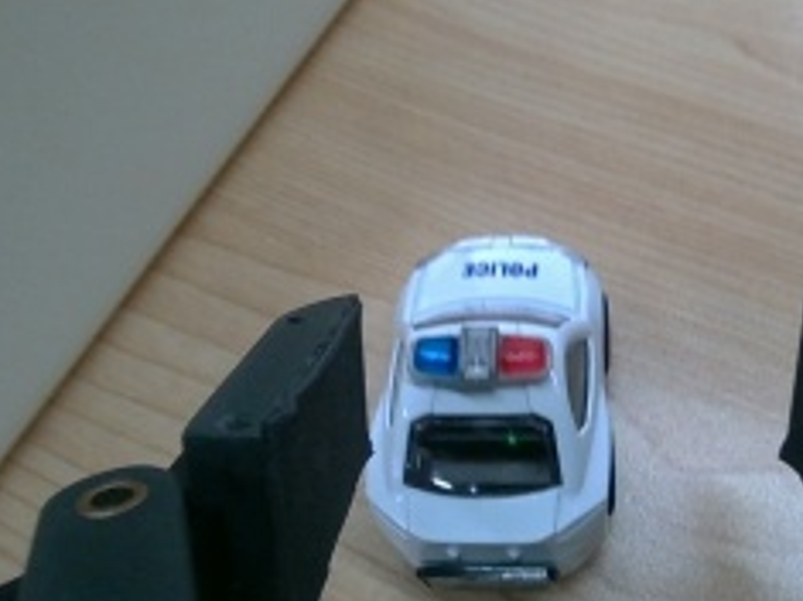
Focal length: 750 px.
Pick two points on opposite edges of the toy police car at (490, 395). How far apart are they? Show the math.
Physical size: about 6.1 cm
Opposite edges: (490, 237), (490, 582)
Size in pixels = 582 - 237 = 345 px
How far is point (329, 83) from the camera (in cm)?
19.4
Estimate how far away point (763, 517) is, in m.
0.14
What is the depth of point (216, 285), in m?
0.17
